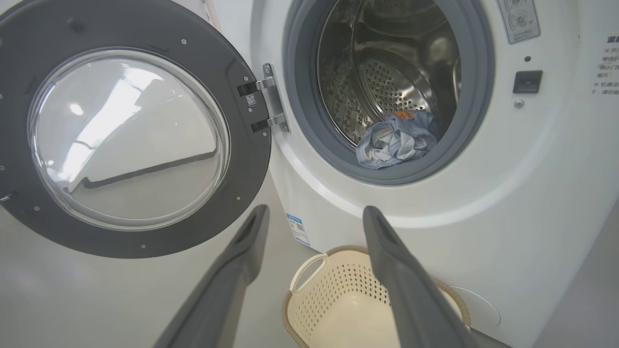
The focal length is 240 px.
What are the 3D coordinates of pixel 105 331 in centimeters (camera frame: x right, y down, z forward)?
(-57.2, 39.4, 65.3)

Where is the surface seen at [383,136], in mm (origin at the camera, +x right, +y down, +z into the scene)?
(152, -113, 475)

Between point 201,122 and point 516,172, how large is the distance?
46.2 centimetres

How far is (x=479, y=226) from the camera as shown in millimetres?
327

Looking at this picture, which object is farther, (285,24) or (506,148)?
(285,24)

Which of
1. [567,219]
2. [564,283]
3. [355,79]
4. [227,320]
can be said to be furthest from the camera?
[355,79]

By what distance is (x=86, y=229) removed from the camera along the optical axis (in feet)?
1.350

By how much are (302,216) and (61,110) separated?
0.505 metres

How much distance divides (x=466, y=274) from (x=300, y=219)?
1.351 feet

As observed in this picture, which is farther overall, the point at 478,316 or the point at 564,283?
the point at 478,316

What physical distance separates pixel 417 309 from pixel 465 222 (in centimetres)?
34.1

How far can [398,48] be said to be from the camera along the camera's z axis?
0.617m

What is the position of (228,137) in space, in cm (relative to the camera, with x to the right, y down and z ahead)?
(-15.1, -10.8, 45.9)

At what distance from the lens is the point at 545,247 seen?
0.923ft

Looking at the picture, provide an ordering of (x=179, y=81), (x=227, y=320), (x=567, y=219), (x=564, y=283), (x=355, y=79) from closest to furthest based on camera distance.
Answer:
(x=227, y=320) → (x=567, y=219) → (x=564, y=283) → (x=179, y=81) → (x=355, y=79)

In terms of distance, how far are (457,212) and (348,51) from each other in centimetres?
57.2

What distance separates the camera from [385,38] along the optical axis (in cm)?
62.3

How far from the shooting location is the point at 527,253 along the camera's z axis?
300 millimetres

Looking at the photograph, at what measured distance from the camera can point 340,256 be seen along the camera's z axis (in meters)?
0.547

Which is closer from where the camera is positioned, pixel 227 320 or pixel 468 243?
pixel 227 320

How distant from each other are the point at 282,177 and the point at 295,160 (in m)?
0.078

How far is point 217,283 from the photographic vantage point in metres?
0.069

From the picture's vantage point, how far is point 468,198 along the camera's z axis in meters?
0.334
